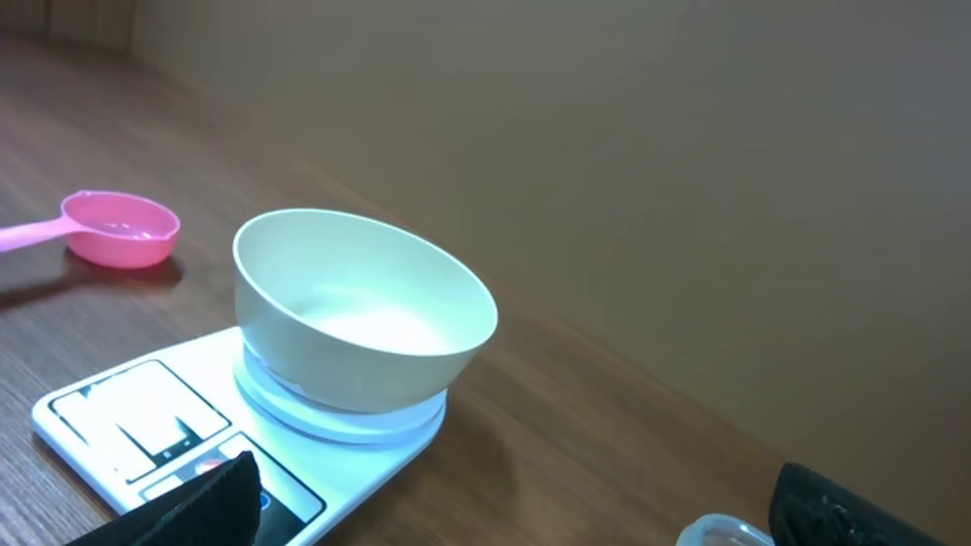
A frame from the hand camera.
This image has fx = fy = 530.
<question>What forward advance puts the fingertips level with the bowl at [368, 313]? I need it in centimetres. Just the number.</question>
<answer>28.4</answer>
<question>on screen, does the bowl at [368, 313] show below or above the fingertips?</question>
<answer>Above.</answer>
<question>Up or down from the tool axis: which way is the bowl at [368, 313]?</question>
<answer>down</answer>
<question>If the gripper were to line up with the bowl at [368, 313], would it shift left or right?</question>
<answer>left</answer>
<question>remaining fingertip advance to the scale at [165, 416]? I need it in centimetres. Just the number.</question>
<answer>15.4</answer>
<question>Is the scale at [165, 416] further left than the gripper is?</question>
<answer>Yes.</answer>
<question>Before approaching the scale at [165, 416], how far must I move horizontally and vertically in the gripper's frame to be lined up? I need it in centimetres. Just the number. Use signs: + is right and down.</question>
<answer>-18.8, 10.4</answer>
